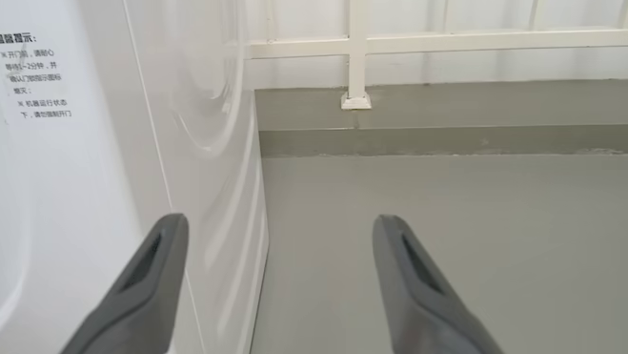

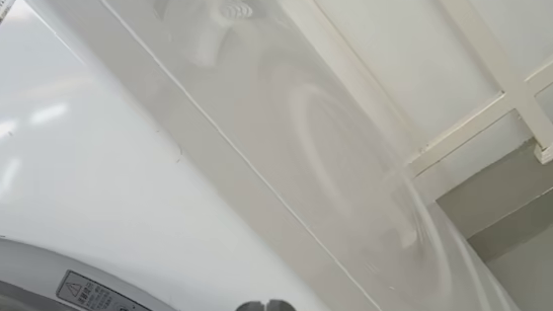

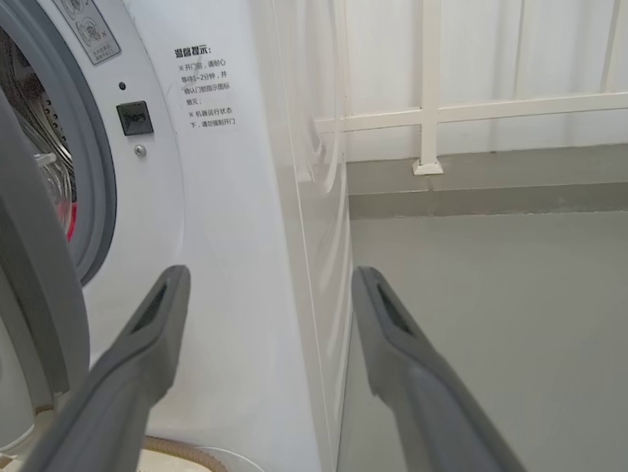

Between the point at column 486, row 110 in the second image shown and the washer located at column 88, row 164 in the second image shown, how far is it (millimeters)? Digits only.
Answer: 922
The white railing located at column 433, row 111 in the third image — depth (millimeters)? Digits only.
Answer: 1029
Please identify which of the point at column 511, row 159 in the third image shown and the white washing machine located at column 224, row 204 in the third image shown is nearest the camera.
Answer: white washing machine located at column 224, row 204 in the third image shown
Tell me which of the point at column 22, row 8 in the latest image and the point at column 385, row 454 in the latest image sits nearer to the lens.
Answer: point at column 22, row 8 in the latest image
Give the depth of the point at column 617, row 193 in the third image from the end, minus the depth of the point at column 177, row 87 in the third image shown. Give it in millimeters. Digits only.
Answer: 675
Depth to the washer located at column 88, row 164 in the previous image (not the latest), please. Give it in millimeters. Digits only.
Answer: 251
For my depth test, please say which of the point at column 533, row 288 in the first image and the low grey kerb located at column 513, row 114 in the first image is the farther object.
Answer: low grey kerb located at column 513, row 114 in the first image
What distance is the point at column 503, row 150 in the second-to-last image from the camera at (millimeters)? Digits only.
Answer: 1105
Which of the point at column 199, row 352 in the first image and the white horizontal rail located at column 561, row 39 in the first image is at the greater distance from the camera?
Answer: white horizontal rail located at column 561, row 39 in the first image
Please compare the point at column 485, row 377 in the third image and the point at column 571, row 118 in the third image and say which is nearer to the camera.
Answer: point at column 485, row 377 in the third image
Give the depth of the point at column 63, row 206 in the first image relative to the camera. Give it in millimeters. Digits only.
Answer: 268
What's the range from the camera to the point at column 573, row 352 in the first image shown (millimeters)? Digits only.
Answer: 628
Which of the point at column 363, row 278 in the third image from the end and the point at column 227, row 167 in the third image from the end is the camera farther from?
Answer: point at column 363, row 278 in the third image from the end
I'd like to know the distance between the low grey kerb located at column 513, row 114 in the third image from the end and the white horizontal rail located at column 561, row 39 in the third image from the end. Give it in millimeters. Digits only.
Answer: 201
